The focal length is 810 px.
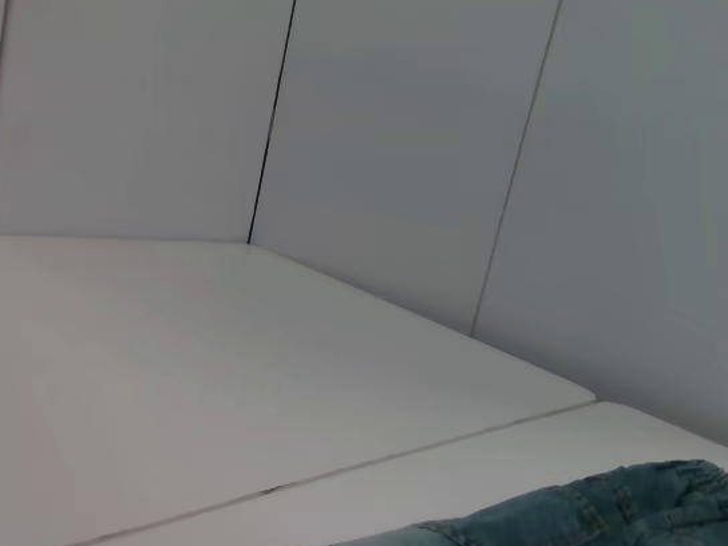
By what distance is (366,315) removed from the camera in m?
0.956

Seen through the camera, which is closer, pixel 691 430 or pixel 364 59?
pixel 691 430

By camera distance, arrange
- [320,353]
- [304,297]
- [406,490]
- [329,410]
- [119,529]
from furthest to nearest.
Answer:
[304,297] → [320,353] → [329,410] → [406,490] → [119,529]

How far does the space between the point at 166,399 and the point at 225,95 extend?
1.970ft

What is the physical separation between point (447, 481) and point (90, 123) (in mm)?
642

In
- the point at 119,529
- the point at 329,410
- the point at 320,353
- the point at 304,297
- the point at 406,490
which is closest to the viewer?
the point at 119,529

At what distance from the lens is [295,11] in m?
1.130

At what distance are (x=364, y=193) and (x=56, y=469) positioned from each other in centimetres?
67.6

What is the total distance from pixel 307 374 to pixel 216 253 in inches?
16.93

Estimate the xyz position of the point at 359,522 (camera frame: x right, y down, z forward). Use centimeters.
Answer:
(-0.3, 14.8, 48.1)

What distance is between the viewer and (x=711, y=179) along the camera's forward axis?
0.837 m

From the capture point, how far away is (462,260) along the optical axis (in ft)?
3.297

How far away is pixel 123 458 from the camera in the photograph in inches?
19.54

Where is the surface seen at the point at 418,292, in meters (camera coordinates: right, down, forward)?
(0.070, 0.025, 1.044)

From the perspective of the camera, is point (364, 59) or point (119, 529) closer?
point (119, 529)

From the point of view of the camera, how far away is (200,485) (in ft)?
1.586

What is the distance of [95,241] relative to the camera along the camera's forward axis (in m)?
1.016

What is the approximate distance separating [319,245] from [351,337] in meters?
0.305

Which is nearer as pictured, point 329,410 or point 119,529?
point 119,529

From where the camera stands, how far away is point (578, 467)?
2.089ft

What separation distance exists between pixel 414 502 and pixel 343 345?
308 mm

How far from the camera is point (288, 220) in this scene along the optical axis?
115.9 cm

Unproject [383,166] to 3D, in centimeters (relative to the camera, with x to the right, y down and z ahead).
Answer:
(2.5, -13.9, 106.4)
